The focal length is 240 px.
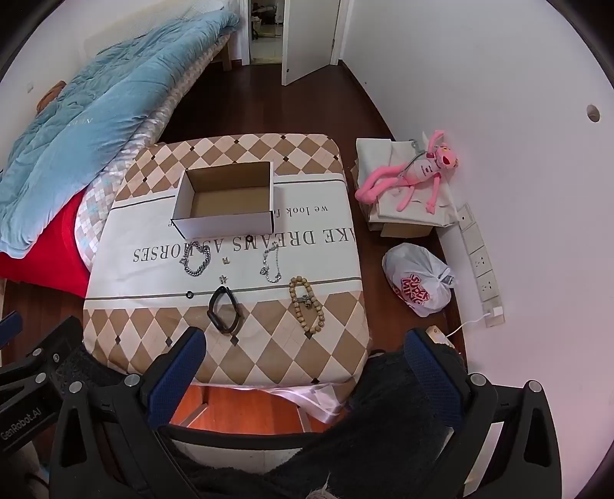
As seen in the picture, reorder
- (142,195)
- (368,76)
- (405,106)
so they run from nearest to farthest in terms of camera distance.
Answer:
1. (142,195)
2. (405,106)
3. (368,76)

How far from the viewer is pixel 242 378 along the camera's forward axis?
13.01 inches

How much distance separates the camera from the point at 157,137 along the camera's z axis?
608mm

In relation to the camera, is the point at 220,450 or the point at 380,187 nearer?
the point at 220,450

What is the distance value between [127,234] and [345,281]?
0.469 metres

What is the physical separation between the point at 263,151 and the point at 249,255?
10.83 inches

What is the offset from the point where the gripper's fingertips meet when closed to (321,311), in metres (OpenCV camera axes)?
(0.025, 0.046, 0.249)

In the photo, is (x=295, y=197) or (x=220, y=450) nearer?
(x=220, y=450)

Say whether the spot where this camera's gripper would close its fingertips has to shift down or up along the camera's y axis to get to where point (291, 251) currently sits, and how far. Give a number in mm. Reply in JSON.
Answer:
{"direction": "up", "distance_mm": 54}

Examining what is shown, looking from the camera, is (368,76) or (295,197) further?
(368,76)

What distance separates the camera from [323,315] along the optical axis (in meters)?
0.377

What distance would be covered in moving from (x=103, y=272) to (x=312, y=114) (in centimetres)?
142.1

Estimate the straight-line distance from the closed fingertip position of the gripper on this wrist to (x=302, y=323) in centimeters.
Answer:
24.8

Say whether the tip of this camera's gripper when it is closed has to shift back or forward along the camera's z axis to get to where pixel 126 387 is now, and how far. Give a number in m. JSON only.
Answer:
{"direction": "back", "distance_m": 0.073}

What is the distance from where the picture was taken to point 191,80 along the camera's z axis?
31.55 inches

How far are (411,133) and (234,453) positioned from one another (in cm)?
133.2

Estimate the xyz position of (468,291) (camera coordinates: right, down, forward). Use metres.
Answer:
(0.603, 0.113, 0.716)

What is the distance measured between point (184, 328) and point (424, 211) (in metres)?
0.846

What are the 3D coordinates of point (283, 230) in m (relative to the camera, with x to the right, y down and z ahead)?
(-0.040, -0.058, 0.439)

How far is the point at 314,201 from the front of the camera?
471mm

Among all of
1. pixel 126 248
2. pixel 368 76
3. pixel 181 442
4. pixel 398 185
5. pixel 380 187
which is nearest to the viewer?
pixel 181 442

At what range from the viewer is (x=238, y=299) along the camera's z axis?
1.249 feet

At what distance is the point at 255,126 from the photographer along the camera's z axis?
121.4cm

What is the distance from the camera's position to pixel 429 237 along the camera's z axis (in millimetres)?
919

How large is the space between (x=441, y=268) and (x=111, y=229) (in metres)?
0.983

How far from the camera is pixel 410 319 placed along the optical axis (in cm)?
83.7

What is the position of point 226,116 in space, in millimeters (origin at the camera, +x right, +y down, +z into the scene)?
(-504, -929, 1250)
